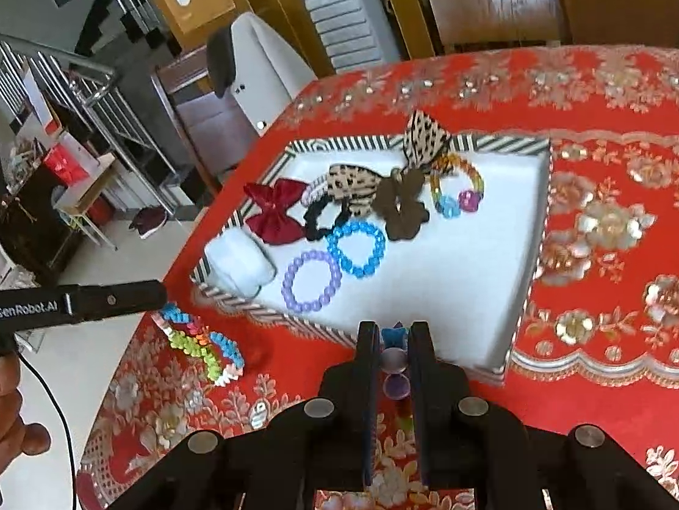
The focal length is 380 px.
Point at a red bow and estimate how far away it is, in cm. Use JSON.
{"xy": [274, 227], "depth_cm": 39.2}
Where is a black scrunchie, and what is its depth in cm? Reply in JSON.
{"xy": [315, 233], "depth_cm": 38.5}
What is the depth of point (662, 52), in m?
0.43
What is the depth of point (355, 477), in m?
0.06
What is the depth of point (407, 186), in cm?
35.5
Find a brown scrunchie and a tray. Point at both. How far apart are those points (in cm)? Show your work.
Brown scrunchie: pixel (396, 203), depth ≈ 35.0 cm
Tray: pixel (464, 277), depth ≈ 29.9 cm
Gap in the image plane ≈ 8.4 cm
Depth gap = 35.0 - 29.9 = 5.1 cm
Straight-line distance = √(gap in the image plane² + depth gap²) = √(8.4² + 5.1²) = 9.8 cm
